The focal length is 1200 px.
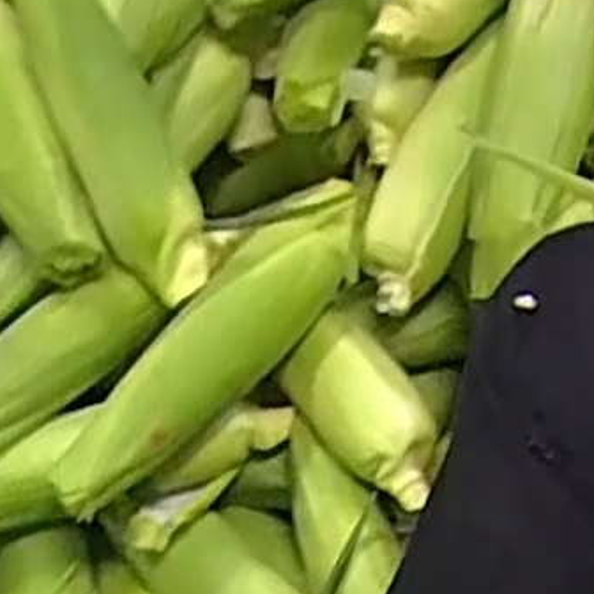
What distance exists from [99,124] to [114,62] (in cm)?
3.6

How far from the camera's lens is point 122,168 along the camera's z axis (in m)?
0.661

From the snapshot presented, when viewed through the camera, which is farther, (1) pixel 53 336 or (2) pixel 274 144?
(2) pixel 274 144

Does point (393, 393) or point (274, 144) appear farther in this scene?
point (274, 144)

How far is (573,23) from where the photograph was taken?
25.88 inches

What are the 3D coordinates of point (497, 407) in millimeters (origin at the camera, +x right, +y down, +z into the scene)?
(87, 48, 513)

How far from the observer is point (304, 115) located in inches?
28.59

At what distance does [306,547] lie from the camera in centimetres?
70.0

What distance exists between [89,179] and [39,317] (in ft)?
0.263

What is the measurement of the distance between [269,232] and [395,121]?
4.46 inches

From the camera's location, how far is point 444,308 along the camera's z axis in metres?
0.700

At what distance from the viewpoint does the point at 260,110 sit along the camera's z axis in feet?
2.543

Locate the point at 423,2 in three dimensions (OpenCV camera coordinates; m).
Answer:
(0.074, -0.171, 0.703)

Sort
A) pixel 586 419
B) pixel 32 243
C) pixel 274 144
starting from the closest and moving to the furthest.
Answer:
pixel 586 419
pixel 32 243
pixel 274 144

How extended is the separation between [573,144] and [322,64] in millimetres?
153

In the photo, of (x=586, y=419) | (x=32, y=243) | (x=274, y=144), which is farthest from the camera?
(x=274, y=144)

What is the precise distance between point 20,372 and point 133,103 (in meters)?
0.158

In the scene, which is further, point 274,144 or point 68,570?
point 274,144

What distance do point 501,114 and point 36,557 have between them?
368 millimetres

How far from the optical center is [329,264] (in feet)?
2.277

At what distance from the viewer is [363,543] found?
669mm

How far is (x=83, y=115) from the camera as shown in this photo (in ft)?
2.184

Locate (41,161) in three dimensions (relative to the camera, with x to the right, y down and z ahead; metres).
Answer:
(-0.136, -0.072, 0.660)
